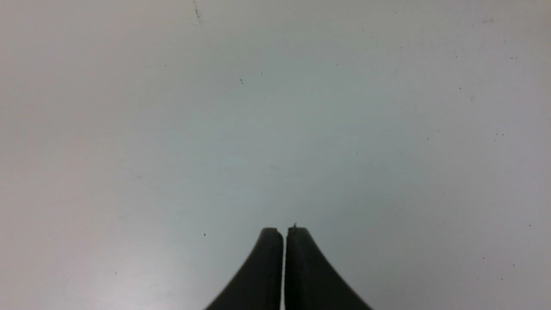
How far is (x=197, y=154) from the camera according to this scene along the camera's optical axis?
0.295 meters

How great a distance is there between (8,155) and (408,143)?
0.303 m

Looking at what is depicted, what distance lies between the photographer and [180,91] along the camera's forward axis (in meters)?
0.306

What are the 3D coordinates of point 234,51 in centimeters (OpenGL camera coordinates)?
(-3.6, 9.0, -32.1)

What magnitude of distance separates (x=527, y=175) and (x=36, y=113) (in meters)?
0.393

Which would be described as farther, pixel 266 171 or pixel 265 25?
pixel 265 25

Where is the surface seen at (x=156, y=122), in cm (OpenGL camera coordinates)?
(-9.2, 2.9, -29.7)

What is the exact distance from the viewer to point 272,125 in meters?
0.309

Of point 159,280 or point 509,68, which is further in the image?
point 509,68

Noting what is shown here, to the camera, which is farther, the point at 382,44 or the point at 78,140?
the point at 382,44

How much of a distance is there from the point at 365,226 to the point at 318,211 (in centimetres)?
3.8

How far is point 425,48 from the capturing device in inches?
13.66

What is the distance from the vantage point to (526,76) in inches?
13.96

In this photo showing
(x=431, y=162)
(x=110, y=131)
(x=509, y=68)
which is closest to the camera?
(x=110, y=131)

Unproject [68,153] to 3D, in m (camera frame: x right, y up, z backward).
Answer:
(-0.151, 0.005, -0.283)

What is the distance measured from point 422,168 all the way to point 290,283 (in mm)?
251

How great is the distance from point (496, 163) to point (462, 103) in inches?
2.27

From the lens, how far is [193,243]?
279mm

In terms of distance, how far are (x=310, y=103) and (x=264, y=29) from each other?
75mm

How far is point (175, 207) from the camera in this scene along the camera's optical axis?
28.3cm

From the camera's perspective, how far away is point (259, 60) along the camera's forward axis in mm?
322

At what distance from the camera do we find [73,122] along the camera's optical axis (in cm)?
28.9

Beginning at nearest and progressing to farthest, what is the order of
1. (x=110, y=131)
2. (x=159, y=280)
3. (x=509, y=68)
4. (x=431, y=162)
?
(x=159, y=280)
(x=110, y=131)
(x=431, y=162)
(x=509, y=68)
